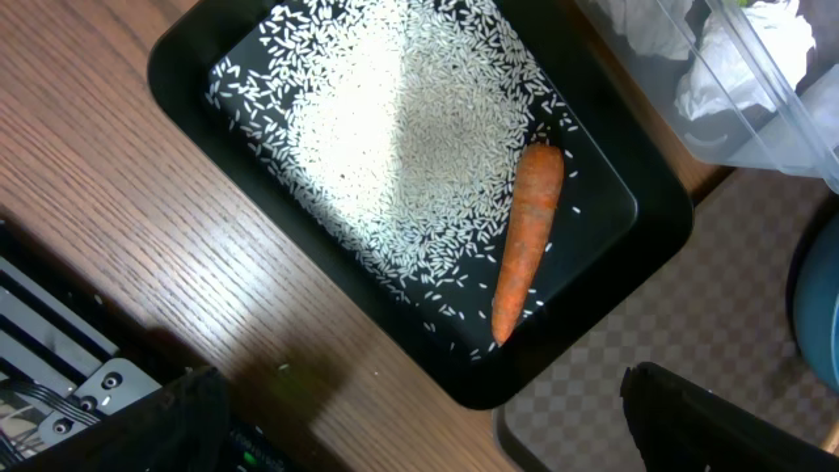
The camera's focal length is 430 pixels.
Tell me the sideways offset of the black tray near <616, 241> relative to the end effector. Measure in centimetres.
13.4 cm to the right.
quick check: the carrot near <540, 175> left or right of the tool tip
Right.
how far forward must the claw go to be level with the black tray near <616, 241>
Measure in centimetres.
Approximately 19.0 cm.
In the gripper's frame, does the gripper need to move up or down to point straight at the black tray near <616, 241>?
Down.
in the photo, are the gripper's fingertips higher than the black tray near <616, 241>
No.
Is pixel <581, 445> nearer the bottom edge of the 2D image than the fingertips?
Yes.
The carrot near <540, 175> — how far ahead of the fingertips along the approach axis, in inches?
Approximately 6.7 in.
